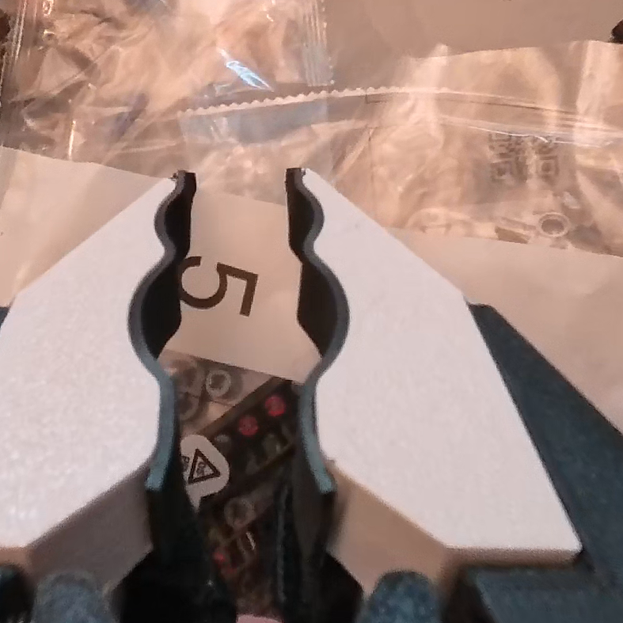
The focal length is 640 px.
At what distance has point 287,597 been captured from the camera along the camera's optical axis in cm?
15.0

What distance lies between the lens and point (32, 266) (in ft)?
0.49

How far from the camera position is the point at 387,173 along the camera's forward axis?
14.9 cm

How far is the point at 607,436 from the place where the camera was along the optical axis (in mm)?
80

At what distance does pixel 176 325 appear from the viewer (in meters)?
0.11

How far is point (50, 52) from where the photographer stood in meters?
0.19

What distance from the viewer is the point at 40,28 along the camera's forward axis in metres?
0.19

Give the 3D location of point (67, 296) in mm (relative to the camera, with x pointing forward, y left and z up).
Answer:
(93, 37, 3)

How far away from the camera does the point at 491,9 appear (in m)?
0.18

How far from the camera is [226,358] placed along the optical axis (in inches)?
5.91
